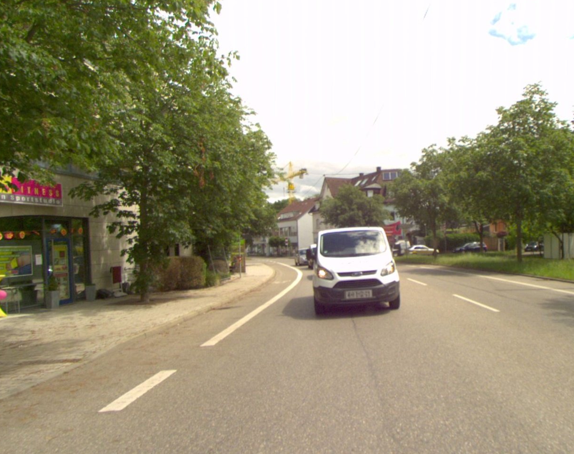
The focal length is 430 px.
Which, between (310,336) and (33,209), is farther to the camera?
(33,209)

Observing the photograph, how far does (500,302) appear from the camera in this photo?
10.6m

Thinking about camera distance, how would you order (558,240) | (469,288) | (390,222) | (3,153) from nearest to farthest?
(3,153), (469,288), (558,240), (390,222)

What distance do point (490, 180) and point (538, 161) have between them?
297cm

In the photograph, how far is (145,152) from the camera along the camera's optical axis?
50.1 feet

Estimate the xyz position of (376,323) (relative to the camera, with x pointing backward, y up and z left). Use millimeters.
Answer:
(-8876, -2044, -1958)

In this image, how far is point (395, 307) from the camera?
9.80m

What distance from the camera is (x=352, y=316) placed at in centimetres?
970

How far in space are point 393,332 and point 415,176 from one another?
27205 mm

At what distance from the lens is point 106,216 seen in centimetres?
1531

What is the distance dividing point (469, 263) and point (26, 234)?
838 inches

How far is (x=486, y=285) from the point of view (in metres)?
14.9

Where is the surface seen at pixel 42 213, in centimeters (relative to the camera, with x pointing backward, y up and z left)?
(-1455, 37, 725)

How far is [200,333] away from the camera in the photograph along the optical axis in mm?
9852

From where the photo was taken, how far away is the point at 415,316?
30.1ft

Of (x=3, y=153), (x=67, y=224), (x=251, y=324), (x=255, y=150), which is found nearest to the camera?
(x=3, y=153)

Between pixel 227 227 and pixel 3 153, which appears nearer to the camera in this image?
pixel 3 153

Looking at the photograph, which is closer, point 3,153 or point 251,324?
point 3,153

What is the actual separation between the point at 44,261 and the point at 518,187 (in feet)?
60.5

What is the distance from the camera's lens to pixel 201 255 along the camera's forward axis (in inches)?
906

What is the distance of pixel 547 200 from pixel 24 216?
19.0 m

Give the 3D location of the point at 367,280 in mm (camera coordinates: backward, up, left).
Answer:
(-9465, -1204, -1892)

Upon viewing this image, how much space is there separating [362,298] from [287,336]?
1.71 m
